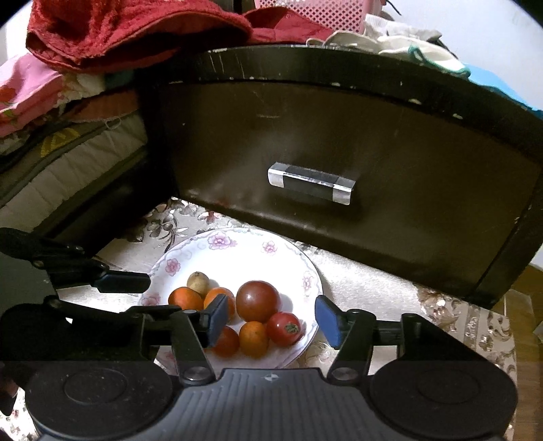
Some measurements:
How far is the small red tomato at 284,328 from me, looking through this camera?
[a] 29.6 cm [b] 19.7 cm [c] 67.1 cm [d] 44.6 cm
b
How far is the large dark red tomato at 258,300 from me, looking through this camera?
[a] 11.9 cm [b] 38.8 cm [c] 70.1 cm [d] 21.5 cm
d
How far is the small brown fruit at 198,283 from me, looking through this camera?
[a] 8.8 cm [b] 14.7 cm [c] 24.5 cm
c
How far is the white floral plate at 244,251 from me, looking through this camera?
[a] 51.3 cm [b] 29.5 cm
b
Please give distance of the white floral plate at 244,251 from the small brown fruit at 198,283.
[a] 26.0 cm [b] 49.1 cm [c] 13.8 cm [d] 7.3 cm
d
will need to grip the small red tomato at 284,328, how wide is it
3.1 cm.
